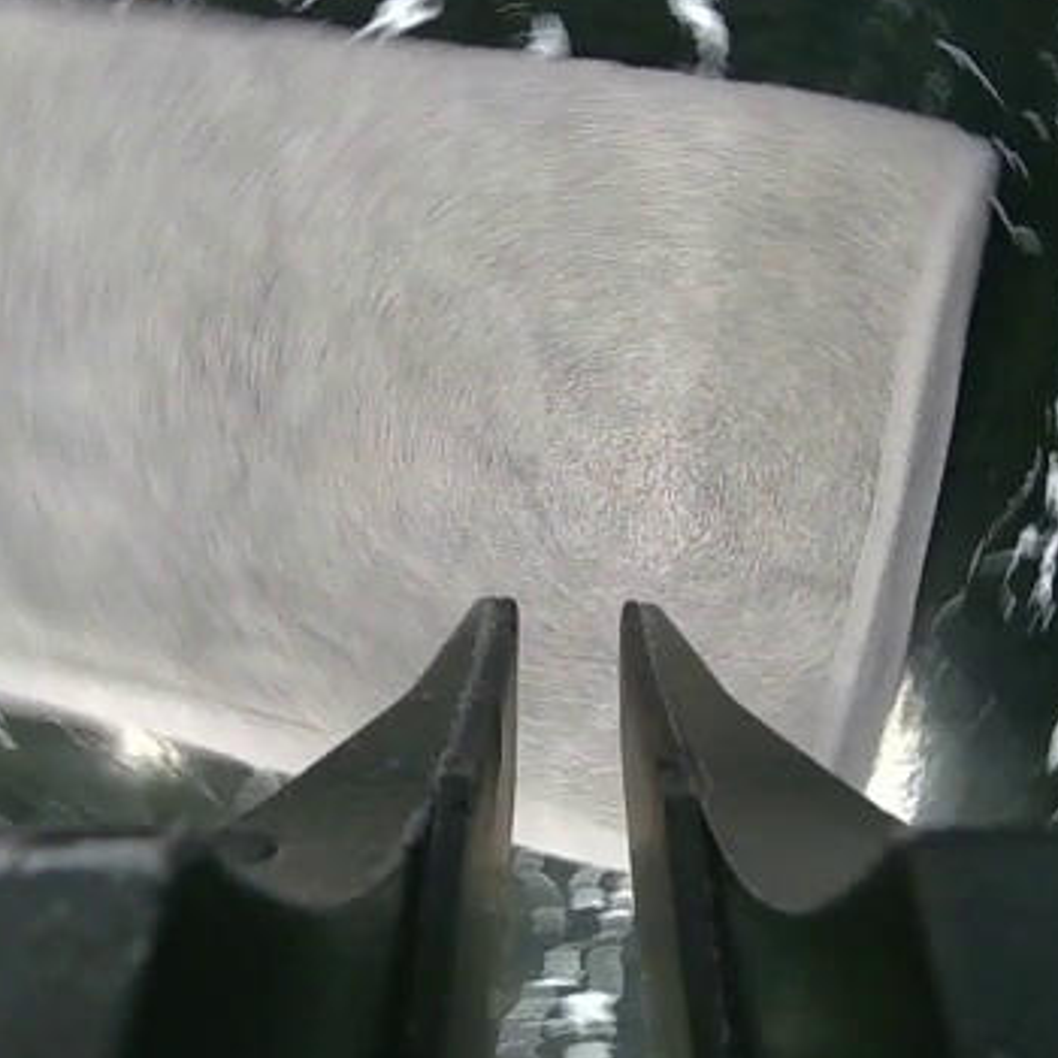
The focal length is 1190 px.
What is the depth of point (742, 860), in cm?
7.3
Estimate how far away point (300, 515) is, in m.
0.31
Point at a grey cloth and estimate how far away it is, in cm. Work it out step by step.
Pixel: (149, 355)
Edges: (248, 756), (353, 38)
Size in the image = sqrt((353 - 248)^2 + (756 - 38)^2) = 726 px
True size: about 19.9 cm
Depth = focal length * true size / size in the image = 1190 * 19.9 / 726 = 32.6 cm
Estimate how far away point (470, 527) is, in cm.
29.6
